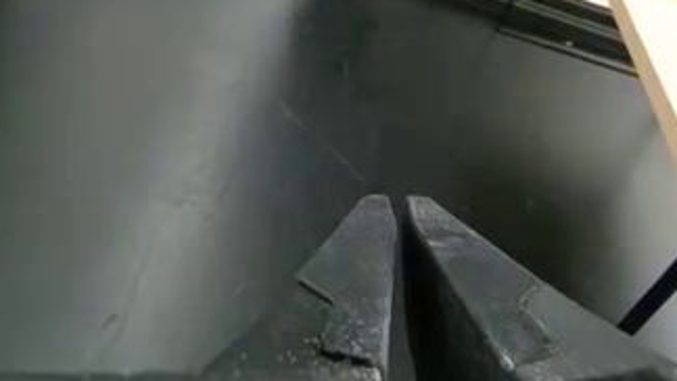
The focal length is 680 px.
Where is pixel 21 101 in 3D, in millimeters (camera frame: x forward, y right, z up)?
(414, -193, 55)

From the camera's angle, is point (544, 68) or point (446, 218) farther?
point (544, 68)

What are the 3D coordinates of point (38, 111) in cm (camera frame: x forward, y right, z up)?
(41.1, -18.1, 4.8)

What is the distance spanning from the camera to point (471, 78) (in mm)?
580

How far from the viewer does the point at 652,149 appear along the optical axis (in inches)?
23.01

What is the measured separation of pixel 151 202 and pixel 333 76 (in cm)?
19.5

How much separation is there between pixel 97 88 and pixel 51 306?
0.166 metres

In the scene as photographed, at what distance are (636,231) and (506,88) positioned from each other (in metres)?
0.164

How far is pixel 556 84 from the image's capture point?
0.618 meters

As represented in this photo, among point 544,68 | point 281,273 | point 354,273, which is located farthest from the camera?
point 544,68

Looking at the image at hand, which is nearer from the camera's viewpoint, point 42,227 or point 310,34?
point 42,227

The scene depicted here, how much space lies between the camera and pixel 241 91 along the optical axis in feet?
1.576

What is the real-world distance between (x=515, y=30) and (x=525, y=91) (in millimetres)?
109

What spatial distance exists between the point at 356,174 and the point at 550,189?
15.2 cm

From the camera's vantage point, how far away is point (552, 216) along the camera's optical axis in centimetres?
47.9

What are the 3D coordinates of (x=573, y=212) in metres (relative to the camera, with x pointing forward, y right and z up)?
(0.490, 0.169, -0.015)

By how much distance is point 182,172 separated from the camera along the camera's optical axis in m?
0.409

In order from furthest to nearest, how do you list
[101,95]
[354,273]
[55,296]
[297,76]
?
[297,76]
[101,95]
[55,296]
[354,273]

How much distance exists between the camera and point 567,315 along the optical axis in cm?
7.1

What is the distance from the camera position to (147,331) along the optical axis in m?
0.333

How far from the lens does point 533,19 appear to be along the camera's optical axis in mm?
680

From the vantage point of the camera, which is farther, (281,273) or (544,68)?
(544,68)

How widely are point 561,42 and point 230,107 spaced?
0.383m
